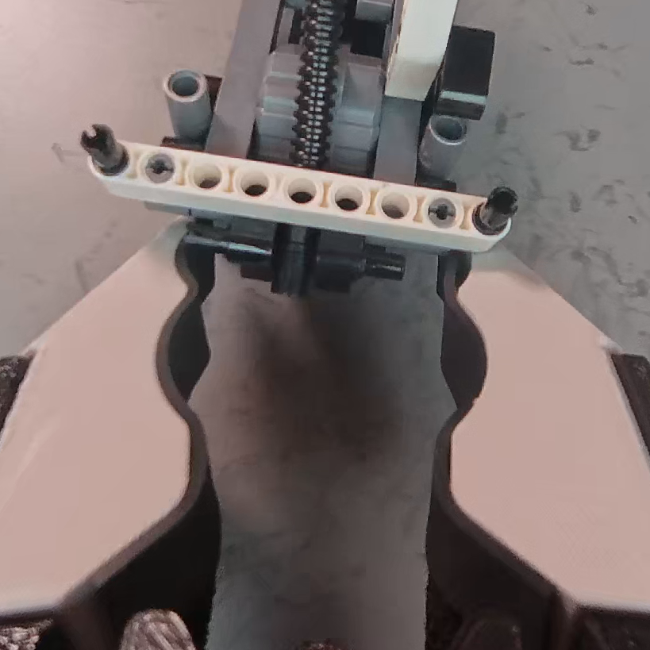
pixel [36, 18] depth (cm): 18.1
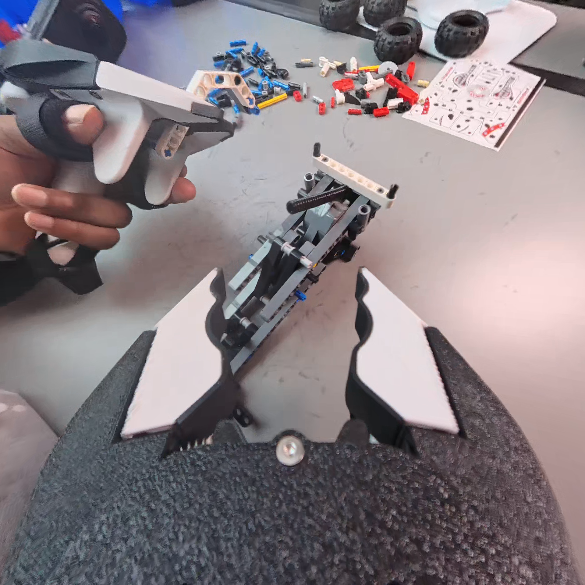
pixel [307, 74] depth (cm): 32.1
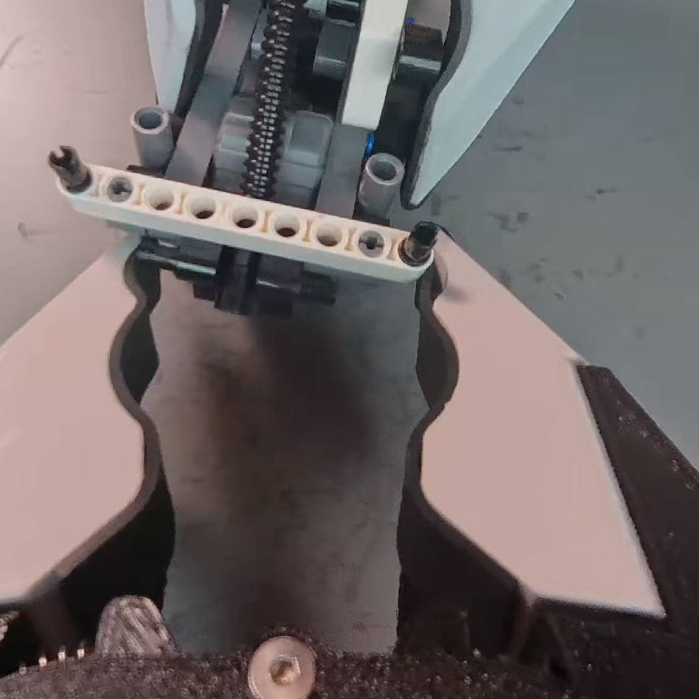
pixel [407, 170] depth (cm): 13.1
